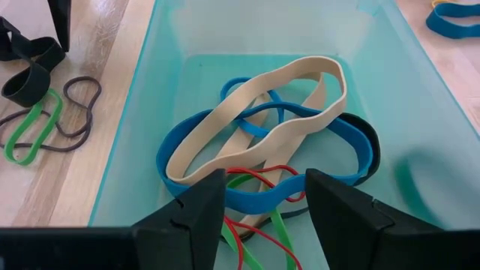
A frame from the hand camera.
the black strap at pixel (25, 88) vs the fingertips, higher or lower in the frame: higher
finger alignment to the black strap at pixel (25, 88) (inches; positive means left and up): 7.1, 1.0
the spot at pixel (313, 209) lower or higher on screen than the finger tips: lower
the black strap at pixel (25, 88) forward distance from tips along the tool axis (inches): 3.7
